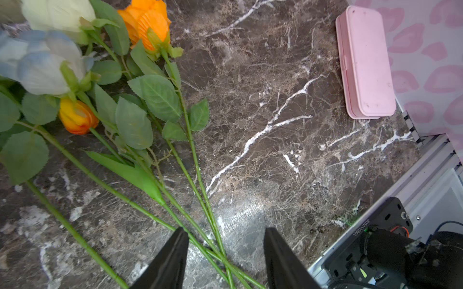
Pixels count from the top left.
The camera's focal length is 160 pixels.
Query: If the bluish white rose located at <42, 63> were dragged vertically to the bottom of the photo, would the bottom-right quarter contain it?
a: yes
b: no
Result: b
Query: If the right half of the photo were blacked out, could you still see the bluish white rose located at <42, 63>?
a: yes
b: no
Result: a
